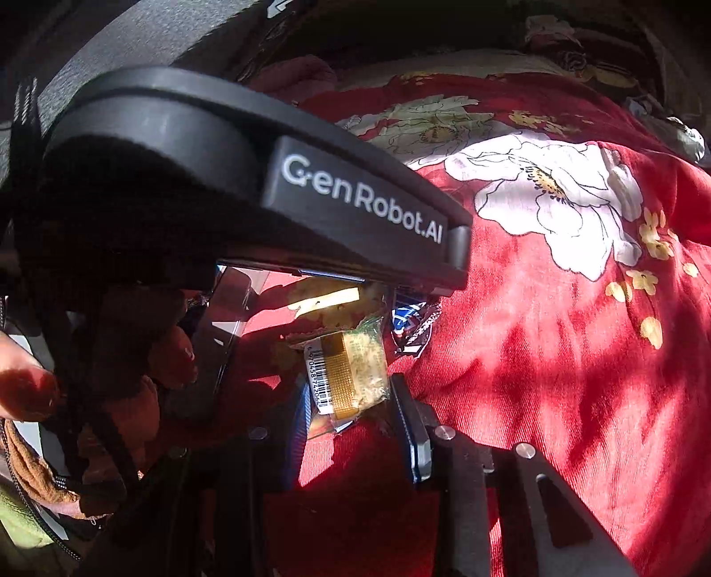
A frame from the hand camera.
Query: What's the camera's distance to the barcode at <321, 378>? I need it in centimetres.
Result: about 10.7 cm
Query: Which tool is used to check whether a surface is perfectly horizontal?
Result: A spirit level is used to check whether a surface is horizontal.
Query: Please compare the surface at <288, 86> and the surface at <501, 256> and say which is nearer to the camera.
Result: the surface at <501, 256>
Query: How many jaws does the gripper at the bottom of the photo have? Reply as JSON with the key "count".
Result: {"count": 2}
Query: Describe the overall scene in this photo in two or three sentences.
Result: A black gripper device reaches over red fabric decorated with large white flowers and small yellow ones. Small packaged items lie on the fabric near the jaws, including one in a clear and gold wrapper. Bright sunlight casts strong shadows, and a person's fingers are visible at the left.
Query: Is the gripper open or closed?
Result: The gripper is open, with a gap between its jaws.
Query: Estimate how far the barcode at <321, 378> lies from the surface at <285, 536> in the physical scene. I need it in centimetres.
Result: about 8.1 cm
